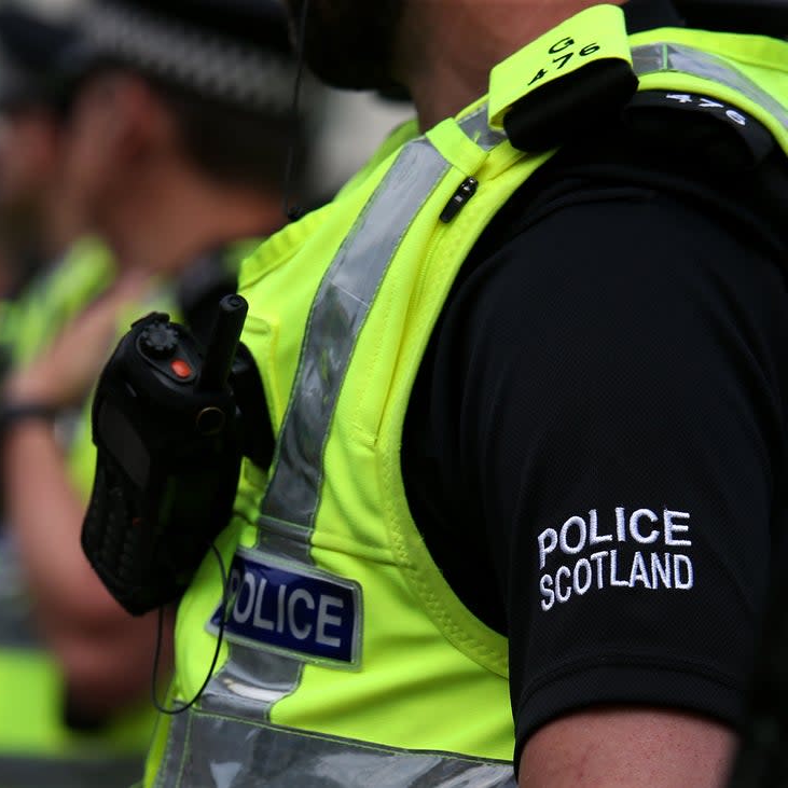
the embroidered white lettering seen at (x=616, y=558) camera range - 1.2m
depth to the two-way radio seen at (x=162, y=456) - 1.3m
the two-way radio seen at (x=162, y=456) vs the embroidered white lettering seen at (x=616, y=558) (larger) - the two-way radio
